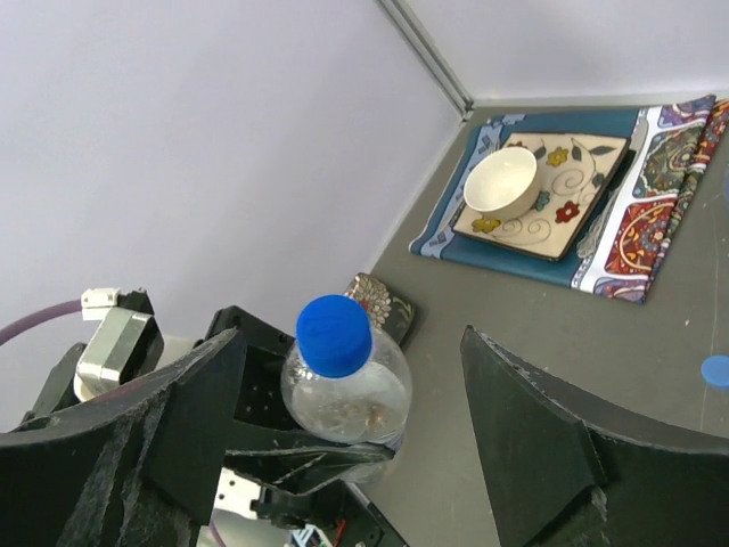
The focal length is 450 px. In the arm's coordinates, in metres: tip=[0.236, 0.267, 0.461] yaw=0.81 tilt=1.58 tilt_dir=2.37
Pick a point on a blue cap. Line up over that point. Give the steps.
Blue cap: pixel (333, 325)
Spot straight below the gripper: (653, 540)
Error right in the picture ≈ -0.017 m
Error up in the picture ≈ 0.016 m
Picture right, in the arm's axes = (cos(yaw), sin(yaw)) = (cos(0.81), sin(0.81)) = (0.689, 0.724)
Picture up, in the arm's axes = (-sin(yaw), cos(yaw)) = (-0.724, 0.689)
Move = error right * picture right + error up * picture up = -0.017 * (0.689, 0.724) + 0.016 * (-0.724, 0.689) = (-0.023, -0.001) m
Goal = tip + move = (0.236, 0.267) + (-0.023, -0.001) = (0.213, 0.266) m
Length of the move = sqrt((-0.023)^2 + (-0.001)^2) = 0.023 m
Already lined up (within 0.02 m)? 0.023 >= 0.02, so no
